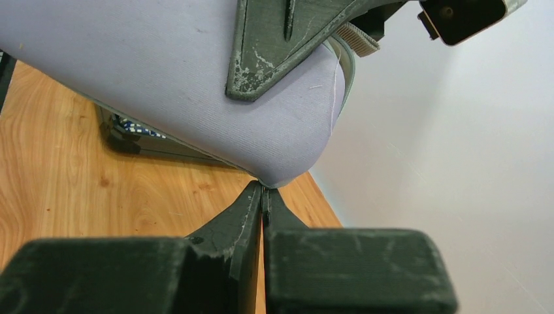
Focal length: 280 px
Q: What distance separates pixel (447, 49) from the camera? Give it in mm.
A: That's 702 mm.
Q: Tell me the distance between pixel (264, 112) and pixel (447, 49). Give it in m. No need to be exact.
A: Looks like 0.77 m.
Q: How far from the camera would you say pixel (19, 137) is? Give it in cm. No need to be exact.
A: It's 34 cm away.
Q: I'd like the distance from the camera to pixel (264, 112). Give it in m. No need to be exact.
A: Around 0.12 m.
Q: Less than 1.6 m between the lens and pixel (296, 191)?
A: Yes.
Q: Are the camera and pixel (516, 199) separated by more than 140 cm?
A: No.
